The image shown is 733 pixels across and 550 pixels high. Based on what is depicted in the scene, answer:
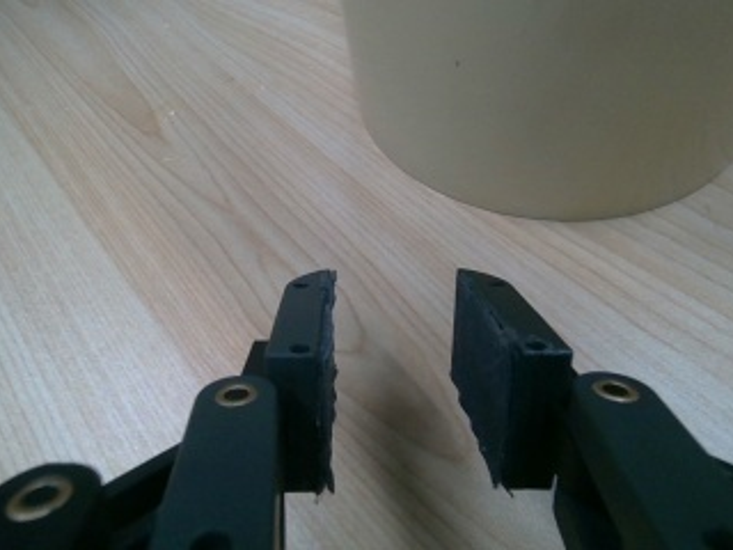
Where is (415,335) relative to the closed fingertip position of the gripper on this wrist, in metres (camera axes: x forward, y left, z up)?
(0.018, -0.007, -0.009)

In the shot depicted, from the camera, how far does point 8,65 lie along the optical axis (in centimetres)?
22.0

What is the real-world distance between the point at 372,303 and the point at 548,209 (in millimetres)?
58

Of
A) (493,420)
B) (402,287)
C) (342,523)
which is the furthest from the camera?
(402,287)

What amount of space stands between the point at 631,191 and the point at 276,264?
0.102 meters

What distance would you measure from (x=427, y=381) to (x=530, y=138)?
0.067 metres

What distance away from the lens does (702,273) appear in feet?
0.445

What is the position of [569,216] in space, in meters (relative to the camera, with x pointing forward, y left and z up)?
(0.147, -0.059, 0.017)

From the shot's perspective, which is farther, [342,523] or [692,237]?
[692,237]

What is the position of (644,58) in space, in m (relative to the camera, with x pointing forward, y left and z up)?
(0.109, -0.060, 0.047)

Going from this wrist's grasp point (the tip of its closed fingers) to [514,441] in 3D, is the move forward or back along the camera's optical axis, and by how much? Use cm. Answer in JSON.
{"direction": "back", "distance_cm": 3.9}

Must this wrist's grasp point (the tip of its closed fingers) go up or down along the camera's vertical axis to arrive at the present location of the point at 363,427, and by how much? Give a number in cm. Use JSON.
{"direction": "down", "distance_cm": 3.0}

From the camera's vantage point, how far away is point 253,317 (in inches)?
5.40

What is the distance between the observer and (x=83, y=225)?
16.1cm

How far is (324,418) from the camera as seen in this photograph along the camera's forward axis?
0.247ft

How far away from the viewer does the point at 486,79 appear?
120mm

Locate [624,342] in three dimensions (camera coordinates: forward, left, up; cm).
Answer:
(12.6, -6.4, -1.7)

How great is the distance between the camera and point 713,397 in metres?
0.117

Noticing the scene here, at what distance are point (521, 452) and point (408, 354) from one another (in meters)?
0.056

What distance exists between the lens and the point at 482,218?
0.151m

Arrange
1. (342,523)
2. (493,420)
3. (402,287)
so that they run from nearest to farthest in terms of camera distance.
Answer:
(493,420), (342,523), (402,287)

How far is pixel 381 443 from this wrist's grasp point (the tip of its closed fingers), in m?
0.033

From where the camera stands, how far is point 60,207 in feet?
0.545

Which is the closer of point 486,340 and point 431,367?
point 486,340

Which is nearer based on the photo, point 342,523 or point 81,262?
point 342,523

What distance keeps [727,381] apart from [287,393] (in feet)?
0.354

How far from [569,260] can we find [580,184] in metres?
0.021
